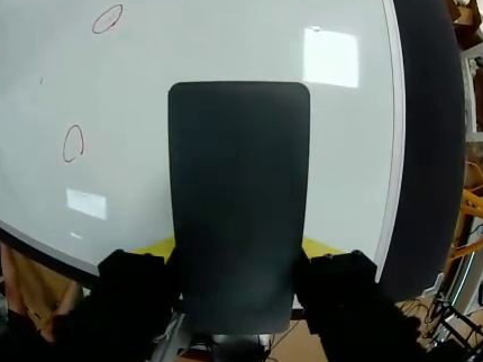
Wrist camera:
Operator: Looking at the picture, what's the actual width of the dark eraser? (in cm) Digits only.
Robot: 4.9
Operator: Say the depth of the dark eraser. (in cm) Digits only.
Robot: 8.3
